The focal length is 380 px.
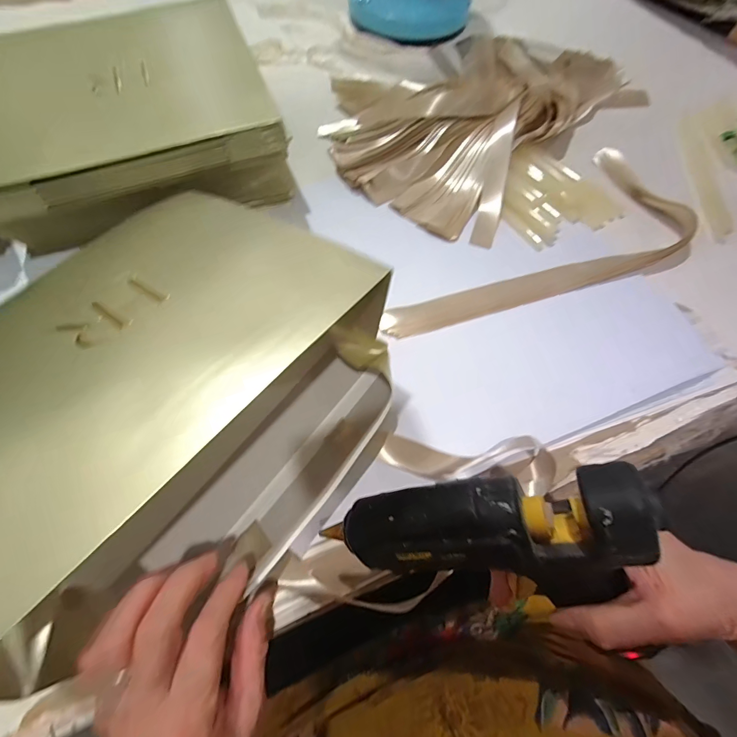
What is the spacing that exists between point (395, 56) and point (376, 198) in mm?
404

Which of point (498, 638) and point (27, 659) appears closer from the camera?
point (27, 659)

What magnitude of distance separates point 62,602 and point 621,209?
0.668 meters

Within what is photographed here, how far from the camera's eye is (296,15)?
0.744 meters

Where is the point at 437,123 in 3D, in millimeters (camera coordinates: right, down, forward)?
(94, -334, 516)

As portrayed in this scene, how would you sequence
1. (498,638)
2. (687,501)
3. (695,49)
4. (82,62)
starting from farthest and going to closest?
(687,501), (695,49), (82,62), (498,638)

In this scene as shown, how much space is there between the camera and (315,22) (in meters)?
0.739

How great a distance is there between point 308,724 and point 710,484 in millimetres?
1246

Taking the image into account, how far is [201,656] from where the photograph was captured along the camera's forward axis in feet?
0.641

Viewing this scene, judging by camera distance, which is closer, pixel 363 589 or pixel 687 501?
pixel 363 589

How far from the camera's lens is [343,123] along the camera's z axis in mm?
559

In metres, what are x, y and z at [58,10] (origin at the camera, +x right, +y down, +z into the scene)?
(-0.585, -0.677, 0.716)

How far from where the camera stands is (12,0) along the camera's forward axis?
0.727 meters

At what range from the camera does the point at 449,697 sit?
0.891 feet

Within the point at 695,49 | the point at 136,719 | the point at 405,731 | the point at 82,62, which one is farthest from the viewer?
the point at 695,49

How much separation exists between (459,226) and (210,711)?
0.474 meters

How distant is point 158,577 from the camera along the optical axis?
8.17 inches

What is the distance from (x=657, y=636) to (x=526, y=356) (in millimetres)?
240

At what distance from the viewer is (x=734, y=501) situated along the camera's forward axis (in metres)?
1.034

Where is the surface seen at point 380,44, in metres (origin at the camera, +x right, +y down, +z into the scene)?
(0.023, -0.598, 0.698)

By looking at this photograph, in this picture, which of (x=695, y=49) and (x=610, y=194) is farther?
(x=695, y=49)

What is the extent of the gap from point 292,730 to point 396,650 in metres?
0.107

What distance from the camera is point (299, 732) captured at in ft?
1.059
